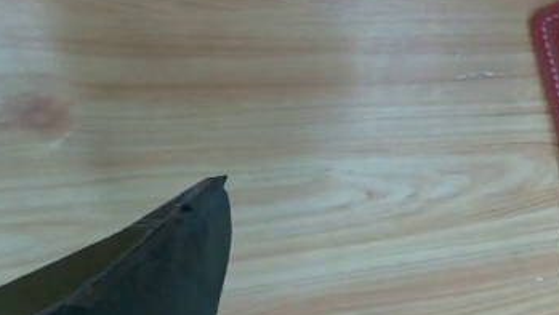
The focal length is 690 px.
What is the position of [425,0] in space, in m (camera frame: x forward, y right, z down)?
(0.208, 0.045, -0.049)

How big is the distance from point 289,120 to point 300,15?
32mm

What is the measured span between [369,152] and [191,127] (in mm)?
55

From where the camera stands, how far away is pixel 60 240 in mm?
210

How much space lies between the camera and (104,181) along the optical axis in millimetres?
208

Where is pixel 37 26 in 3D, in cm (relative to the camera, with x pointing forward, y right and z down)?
(19.2, -6.2, -3.5)

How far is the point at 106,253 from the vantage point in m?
0.106

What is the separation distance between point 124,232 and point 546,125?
16.5cm

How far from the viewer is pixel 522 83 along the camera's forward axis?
8.79 inches

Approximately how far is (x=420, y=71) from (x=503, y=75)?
0.099 feet

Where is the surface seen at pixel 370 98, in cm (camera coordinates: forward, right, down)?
(21.5, 2.9, -1.9)

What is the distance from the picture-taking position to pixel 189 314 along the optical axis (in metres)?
0.125

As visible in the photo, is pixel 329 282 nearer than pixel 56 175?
No

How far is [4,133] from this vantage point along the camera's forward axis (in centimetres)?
19.9

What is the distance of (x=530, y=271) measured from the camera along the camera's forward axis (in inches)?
9.71

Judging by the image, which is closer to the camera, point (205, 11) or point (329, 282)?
point (205, 11)

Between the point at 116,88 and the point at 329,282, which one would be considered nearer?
the point at 116,88

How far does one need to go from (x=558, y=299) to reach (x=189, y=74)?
16.0 centimetres

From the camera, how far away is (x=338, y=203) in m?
0.223

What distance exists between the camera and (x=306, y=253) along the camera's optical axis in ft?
0.743

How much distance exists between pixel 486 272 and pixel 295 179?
81mm
